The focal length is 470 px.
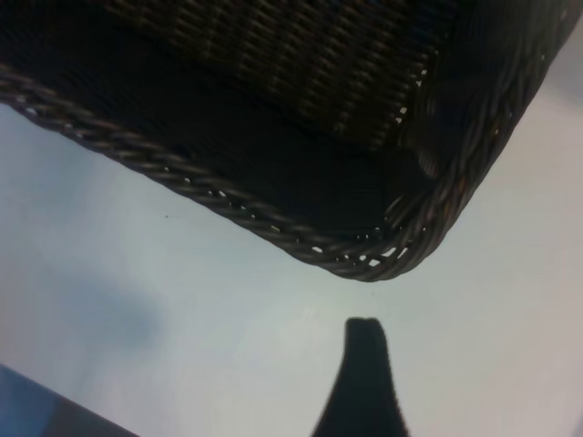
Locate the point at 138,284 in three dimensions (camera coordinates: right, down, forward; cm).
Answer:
(-10.3, 5.0, 31.0)

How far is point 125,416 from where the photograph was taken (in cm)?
31.8

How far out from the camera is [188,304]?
30.6 centimetres

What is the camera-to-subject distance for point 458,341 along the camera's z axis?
27.9 cm

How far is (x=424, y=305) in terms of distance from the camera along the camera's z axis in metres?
0.28

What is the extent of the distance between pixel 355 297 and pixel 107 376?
17.7 centimetres

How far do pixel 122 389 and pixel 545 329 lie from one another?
268mm

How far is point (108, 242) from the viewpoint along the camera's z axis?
0.31 m

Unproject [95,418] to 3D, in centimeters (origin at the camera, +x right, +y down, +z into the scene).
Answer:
(-13.5, 14.2, 32.0)

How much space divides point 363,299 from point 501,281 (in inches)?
3.15

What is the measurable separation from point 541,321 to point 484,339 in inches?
1.29

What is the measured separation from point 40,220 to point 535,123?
1.026 feet

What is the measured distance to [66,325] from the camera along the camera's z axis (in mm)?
320

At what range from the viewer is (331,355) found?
0.960 ft

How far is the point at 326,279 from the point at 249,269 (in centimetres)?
5.0

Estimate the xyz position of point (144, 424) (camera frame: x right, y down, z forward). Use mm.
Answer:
(-101, 145, 316)

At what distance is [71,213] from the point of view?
12.34 inches

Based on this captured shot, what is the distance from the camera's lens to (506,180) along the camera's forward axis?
26.5 centimetres
